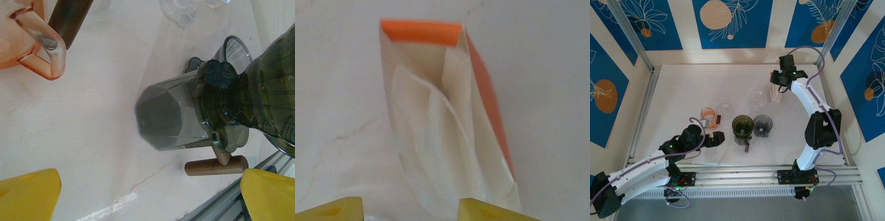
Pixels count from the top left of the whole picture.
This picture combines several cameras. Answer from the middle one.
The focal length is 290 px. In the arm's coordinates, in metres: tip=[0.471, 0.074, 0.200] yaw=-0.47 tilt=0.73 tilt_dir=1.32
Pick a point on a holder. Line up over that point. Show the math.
Holder: at (421, 31)
Going straight down, the gripper lands at: (448, 191)
Error right in the image ≈ -0.004 m
Error up in the image ≈ 0.094 m
Image right, in the arm's axes = (cos(yaw), sin(yaw)) = (cos(-0.47), sin(-0.47)) = (0.892, -0.453)
Image up, in the arm's axes = (-sin(yaw), cos(yaw)) = (0.453, 0.892)
Move = error right × image right + error up × image up = -0.004 × (0.892, -0.453) + 0.094 × (0.453, 0.892) = (0.039, 0.086) m
New position = tip + move = (0.471, 0.074) + (0.039, 0.086) = (0.510, 0.160) m
Length of the move = √(0.039² + 0.086²) = 0.094 m
Lined up already (within 0.02 m)? 0.094 ≥ 0.02, so no
